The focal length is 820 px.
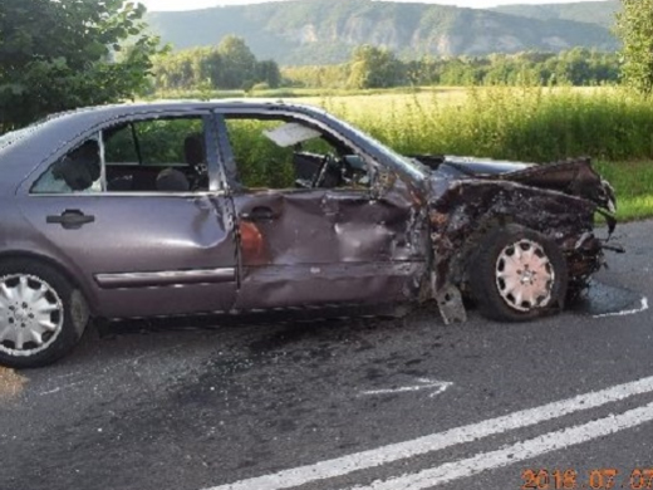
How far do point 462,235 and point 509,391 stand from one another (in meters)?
1.42

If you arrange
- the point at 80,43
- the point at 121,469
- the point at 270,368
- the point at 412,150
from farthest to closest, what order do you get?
the point at 412,150, the point at 80,43, the point at 270,368, the point at 121,469

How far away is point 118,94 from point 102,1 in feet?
3.33

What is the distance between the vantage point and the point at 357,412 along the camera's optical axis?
13.2ft

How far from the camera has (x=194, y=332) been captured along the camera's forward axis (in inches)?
219

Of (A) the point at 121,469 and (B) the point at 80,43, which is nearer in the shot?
(A) the point at 121,469

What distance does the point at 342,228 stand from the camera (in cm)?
517

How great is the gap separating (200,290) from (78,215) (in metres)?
0.84

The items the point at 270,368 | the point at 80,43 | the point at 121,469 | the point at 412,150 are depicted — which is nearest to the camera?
the point at 121,469

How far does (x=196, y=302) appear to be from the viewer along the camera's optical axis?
500 centimetres

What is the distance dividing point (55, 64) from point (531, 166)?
16.6 ft

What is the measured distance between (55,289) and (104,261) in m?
0.32

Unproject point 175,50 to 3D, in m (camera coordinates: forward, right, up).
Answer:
(9.66, -1.78, 2.28)

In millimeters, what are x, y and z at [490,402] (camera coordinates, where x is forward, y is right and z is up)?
(4096, 821, -789)

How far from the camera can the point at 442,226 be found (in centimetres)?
533

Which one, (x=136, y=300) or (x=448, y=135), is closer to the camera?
(x=136, y=300)

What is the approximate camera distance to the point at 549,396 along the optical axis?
4142 millimetres

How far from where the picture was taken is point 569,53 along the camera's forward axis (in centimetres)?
3965

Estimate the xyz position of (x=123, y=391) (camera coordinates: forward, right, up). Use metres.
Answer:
(4.48, -1.10, -0.79)

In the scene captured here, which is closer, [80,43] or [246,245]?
[246,245]

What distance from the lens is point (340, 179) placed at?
5400 mm

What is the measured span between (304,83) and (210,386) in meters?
34.5

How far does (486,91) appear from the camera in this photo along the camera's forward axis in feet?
51.5
